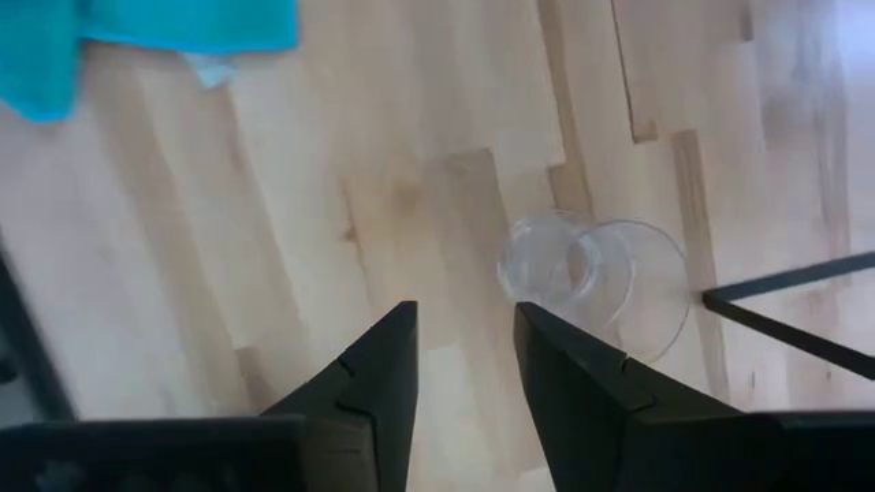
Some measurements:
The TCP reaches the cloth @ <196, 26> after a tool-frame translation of 13.4 cm left, 8.0 cm up and 15.4 cm forward.
